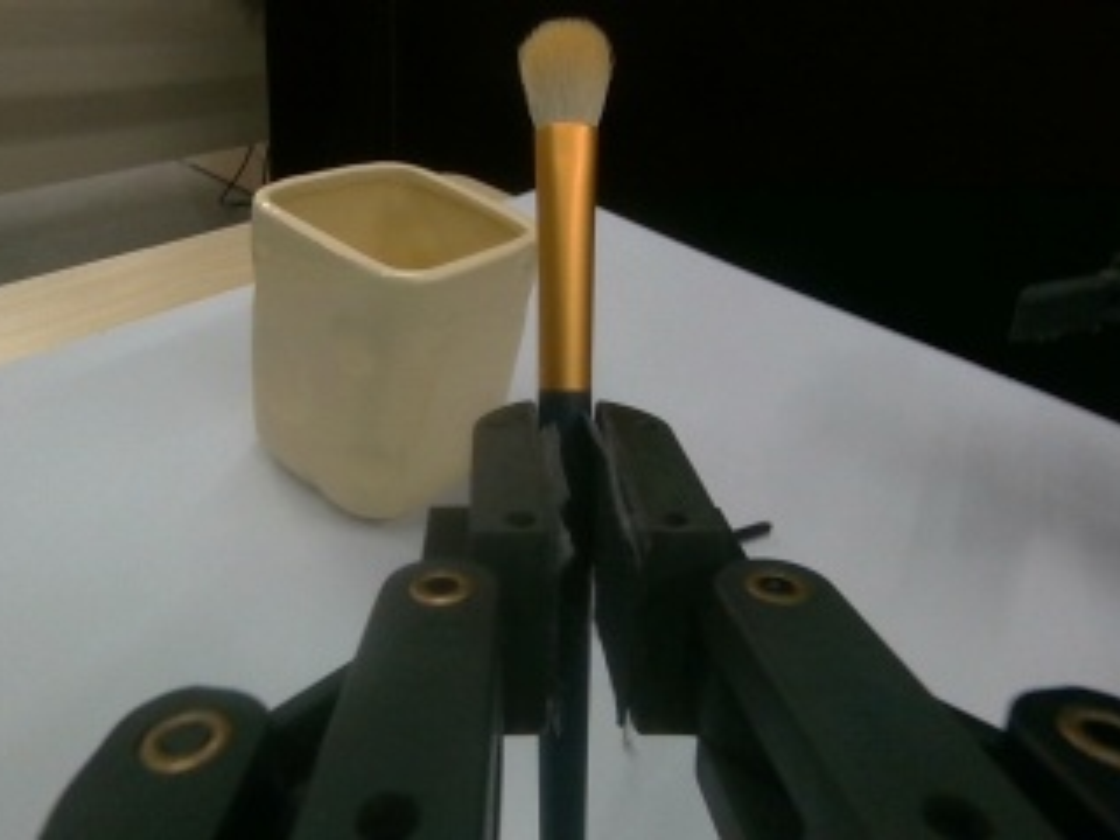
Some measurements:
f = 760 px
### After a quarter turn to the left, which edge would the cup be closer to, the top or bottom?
bottom

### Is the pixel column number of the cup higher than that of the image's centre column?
no

